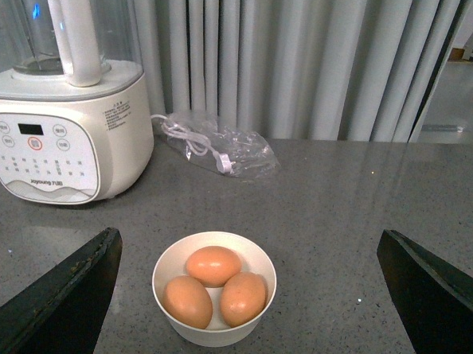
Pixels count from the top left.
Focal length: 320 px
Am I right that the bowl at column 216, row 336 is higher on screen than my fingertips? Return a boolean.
False

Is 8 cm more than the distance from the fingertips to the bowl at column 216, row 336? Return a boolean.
False

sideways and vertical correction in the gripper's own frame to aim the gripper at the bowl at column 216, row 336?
Left by 0.9 cm and down by 18.1 cm

